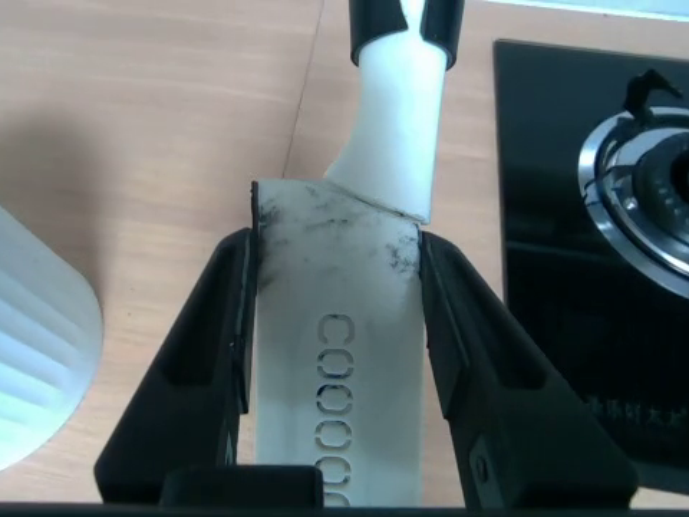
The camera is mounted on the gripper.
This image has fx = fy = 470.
Question: How far off is the point at (580,237) from whoever took this picture?
Answer: 42.4 cm

Question: What distance separates the point at (597,135) from the point at (580,270)?
Answer: 14.9 cm

Question: Which is farther away in this picture, the point at (174,302) or the point at (597,135)?
Answer: The point at (597,135)

